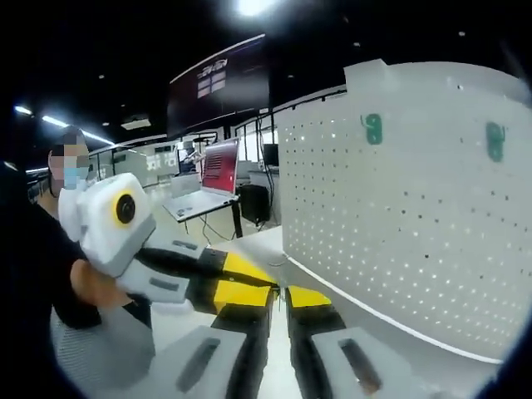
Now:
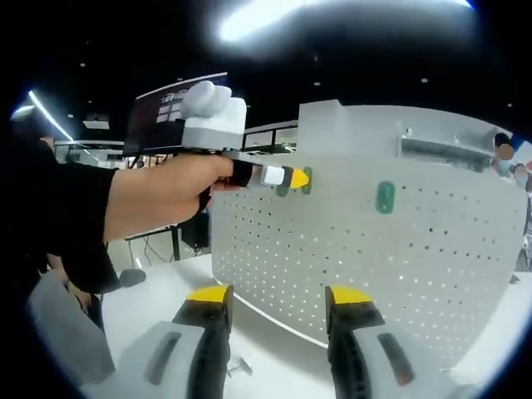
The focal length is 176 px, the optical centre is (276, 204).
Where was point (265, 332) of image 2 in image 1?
[349, 318]
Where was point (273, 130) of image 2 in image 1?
[322, 97]
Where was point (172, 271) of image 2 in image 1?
[234, 249]
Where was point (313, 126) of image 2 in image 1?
[363, 88]
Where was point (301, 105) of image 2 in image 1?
[345, 69]
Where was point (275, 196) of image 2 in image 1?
[365, 144]
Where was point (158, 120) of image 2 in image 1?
[199, 96]
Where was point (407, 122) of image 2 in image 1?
[456, 78]
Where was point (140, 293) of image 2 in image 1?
hidden
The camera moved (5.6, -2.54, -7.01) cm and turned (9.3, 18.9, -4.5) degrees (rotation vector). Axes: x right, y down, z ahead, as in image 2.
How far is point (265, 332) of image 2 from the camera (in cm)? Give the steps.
Match in image 1: (349, 318)
Lens distortion: too large to triangulate
Depth by eye ≈ 31.3 cm
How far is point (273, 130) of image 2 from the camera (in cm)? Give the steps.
Match in image 1: (322, 97)
Lens distortion: too large to triangulate
Depth by eye ≈ 409.1 cm
